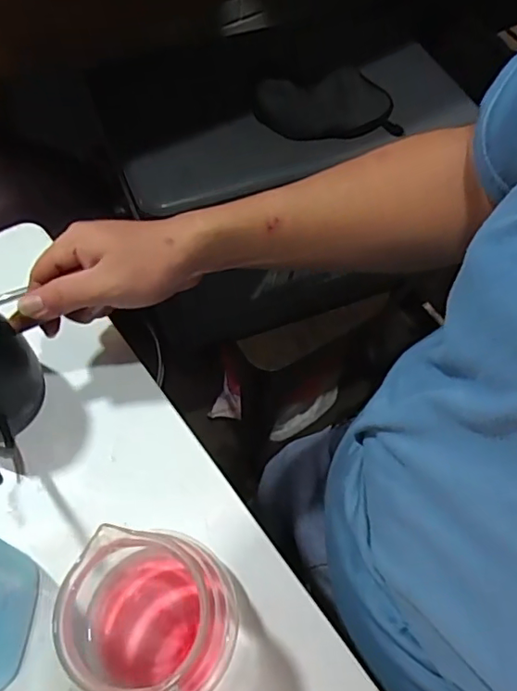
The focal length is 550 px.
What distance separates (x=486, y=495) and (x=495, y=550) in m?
0.023

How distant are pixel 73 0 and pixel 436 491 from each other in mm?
518

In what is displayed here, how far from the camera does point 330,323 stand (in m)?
1.054

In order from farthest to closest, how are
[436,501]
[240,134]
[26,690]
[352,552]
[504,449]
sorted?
[240,134] → [352,552] → [26,690] → [436,501] → [504,449]

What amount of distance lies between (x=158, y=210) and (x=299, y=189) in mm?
320

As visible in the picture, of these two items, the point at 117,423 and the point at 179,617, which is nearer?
the point at 179,617

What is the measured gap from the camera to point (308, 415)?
4.646 feet

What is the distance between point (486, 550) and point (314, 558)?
300mm

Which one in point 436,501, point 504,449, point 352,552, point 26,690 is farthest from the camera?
point 352,552

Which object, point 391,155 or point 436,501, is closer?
point 436,501

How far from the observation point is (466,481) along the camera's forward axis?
0.862 ft

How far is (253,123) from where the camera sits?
29.22 inches

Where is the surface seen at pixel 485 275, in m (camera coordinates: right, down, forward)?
(0.102, -0.032, 0.252)

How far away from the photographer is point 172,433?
416 mm

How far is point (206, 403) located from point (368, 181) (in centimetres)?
111.0

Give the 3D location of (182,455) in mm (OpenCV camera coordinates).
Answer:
(-58, 83, 409)

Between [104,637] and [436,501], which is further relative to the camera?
[104,637]

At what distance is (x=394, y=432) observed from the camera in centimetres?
32.3

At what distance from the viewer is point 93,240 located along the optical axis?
1.175 ft

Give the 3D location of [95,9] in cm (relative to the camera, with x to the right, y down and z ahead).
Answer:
(-15.8, -32.5, 53.1)

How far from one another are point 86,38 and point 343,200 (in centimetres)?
38.8

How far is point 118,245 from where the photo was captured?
35.6cm

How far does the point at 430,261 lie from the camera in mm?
415
